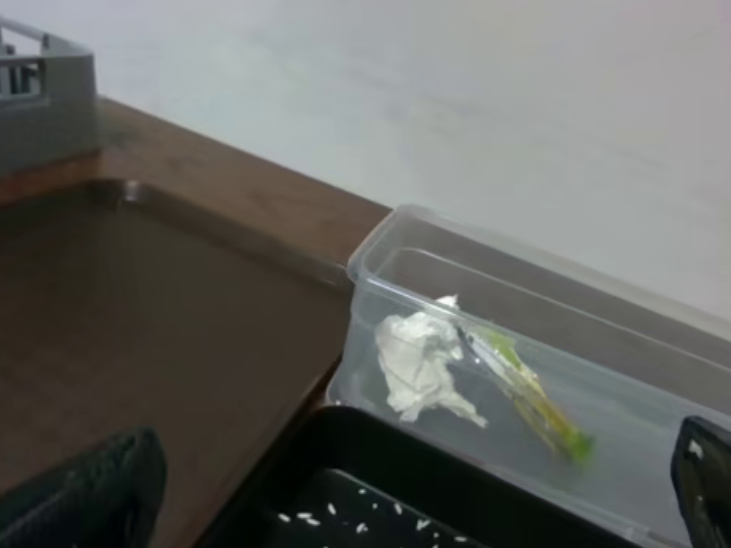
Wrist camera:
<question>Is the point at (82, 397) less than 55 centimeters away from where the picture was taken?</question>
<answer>yes</answer>
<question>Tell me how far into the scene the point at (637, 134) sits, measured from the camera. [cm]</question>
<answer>50.7 centimeters</answer>
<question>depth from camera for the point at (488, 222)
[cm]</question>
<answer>60.3 centimeters</answer>
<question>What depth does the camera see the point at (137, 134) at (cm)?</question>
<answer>65.9 centimeters</answer>
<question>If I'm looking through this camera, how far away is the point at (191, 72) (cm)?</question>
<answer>67.9 centimeters</answer>
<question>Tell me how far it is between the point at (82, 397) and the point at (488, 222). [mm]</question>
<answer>448 millimeters</answer>
